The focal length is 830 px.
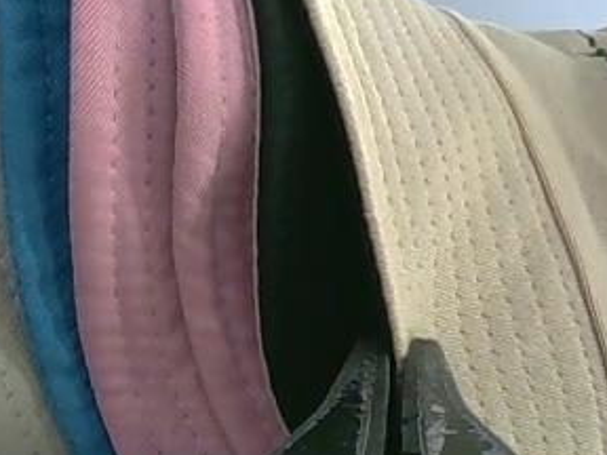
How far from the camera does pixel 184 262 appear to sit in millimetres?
132

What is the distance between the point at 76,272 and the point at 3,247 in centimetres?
1.8

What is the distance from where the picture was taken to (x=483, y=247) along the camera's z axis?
153 mm

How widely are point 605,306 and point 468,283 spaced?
31 millimetres

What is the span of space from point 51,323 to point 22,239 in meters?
0.01

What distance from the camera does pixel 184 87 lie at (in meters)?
0.13

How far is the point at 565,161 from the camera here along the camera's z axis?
16.7cm

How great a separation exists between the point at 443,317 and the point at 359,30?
5.5 cm

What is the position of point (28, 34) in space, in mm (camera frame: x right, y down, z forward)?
(-44, -31, 140)

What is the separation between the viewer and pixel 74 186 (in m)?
0.13

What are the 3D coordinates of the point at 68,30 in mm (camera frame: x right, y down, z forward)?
(-39, -33, 144)

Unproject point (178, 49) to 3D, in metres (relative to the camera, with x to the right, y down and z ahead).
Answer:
(-0.019, -0.028, 0.134)

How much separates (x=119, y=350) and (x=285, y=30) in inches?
2.35

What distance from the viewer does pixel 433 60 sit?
0.16 m

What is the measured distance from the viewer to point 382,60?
15.1cm

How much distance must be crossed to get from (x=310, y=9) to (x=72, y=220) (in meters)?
0.05

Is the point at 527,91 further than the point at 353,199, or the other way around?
the point at 527,91

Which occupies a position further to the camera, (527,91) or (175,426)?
(527,91)

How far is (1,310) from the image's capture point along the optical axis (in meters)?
0.14

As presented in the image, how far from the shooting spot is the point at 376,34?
15.4cm
